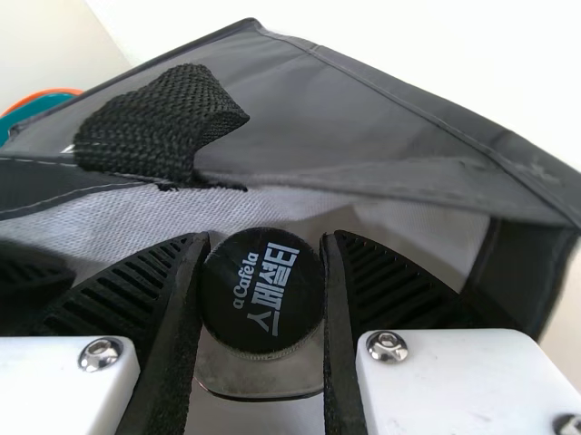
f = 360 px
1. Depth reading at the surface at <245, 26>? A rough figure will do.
40 cm.
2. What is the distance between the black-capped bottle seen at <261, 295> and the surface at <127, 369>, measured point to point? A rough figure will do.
4 cm.
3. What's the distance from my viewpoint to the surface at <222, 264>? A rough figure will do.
10 cm.
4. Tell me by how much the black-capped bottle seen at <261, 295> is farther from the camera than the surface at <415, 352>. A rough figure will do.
4 cm.
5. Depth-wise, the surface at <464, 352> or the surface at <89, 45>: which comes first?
The surface at <464, 352>.
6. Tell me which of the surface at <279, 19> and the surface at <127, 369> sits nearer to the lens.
The surface at <127, 369>.
